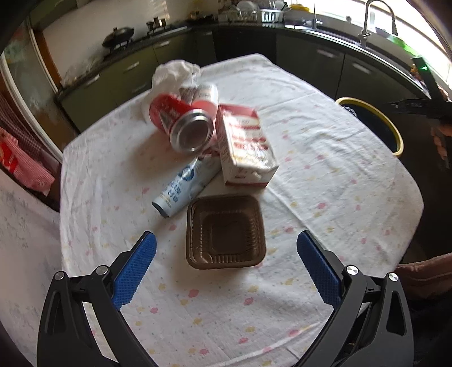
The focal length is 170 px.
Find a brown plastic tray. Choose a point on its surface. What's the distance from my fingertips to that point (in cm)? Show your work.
Where the fingertips would meet: pixel (224, 231), depth ≈ 13.1 cm
Brown plastic tray: pixel (226, 233), depth ≈ 17.4 cm
Ahead = object depth - fingertip depth = 17.4 - 13.1 = 4.3 cm
Right of the fingertips ≈ 0.2 cm
Down from the fingertips ≈ 1.4 cm
Straight-line distance = √(ahead² + right² + down²) = √(4.3² + 0.2² + 1.4²) = 4.5 cm
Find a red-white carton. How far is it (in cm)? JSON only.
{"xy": [246, 147], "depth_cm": 18.0}
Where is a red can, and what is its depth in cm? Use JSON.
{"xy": [181, 121], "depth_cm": 18.8}
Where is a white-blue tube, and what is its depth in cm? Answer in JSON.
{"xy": [184, 183], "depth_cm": 18.1}
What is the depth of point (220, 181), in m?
0.209
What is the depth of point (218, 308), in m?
0.134
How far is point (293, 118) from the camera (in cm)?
25.8
